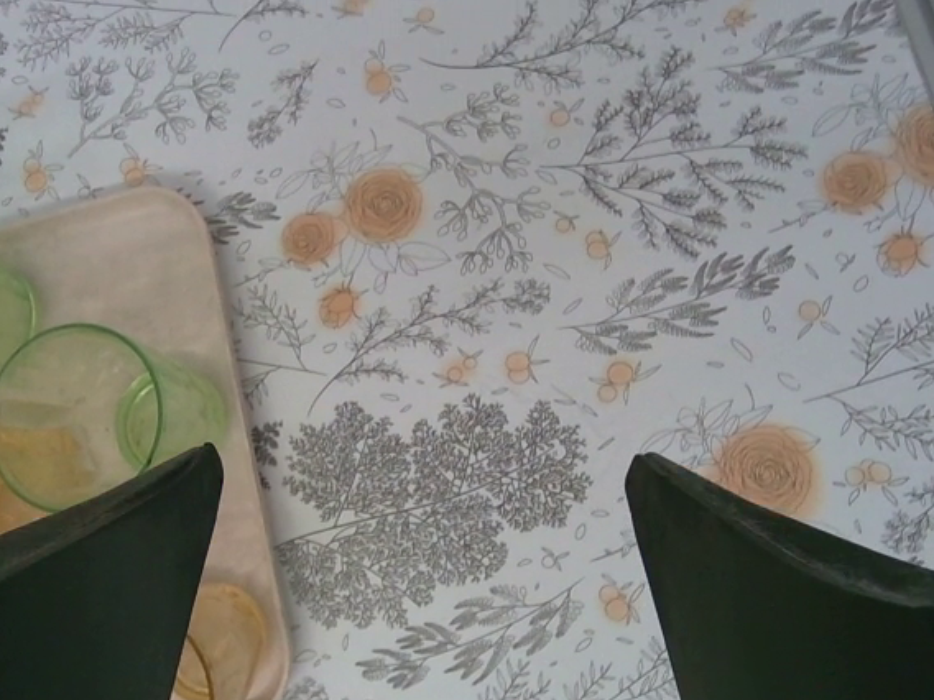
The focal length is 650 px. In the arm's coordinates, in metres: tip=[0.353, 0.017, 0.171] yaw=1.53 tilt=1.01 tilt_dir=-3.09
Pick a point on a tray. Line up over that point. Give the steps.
Tray: pixel (148, 271)
Where the gripper would land: (478, 468)
Error right in the picture ≈ -0.169 m
Error up in the picture ≈ 0.100 m
Picture right, in the arm's axes = (cos(yaw), sin(yaw)) = (cos(1.53), sin(1.53)) = (0.041, 0.999)
Picture up, in the arm's axes = (-sin(yaw), cos(yaw)) = (-0.999, 0.041)
Move = error right × picture right + error up × picture up = -0.169 × (0.041, 0.999) + 0.100 × (-0.999, 0.041) = (-0.107, -0.165) m
Target = tip + move = (0.353, 0.017) + (-0.107, -0.165) = (0.246, -0.148) m
Length of the move = √((-0.107)² + (-0.165)²) = 0.197 m
Lined up before moving (within 0.02 m)? 0.197 ≥ 0.02, so no
